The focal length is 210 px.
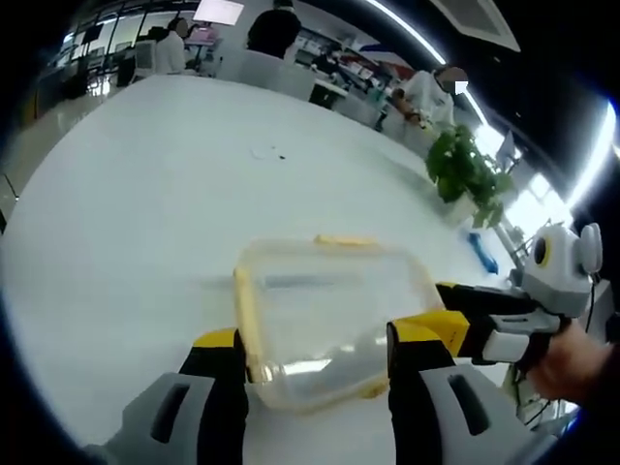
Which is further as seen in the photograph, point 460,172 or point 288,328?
point 460,172

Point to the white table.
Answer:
[126, 213]

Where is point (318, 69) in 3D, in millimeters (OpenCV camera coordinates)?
(40, -3054, 2967)

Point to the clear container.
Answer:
[329, 315]

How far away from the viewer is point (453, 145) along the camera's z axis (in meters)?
0.484

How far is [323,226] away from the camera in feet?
0.898

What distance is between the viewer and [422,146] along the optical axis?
116.8 cm

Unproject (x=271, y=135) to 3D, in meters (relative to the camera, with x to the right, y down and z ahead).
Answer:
(-0.095, -0.207, 0.397)

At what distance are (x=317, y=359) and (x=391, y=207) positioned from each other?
1.151 ft

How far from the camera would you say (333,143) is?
1.698 feet

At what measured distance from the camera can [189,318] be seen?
131 mm

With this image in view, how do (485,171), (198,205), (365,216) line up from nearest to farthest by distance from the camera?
(198,205), (365,216), (485,171)

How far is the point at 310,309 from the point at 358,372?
0.075 m

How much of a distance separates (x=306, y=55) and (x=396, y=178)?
4.590 meters

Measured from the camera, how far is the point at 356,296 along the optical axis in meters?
0.191

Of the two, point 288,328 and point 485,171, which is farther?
point 485,171

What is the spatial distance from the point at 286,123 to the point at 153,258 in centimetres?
46.0

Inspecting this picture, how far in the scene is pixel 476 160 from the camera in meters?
0.445

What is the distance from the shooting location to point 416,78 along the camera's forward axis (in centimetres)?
105.4
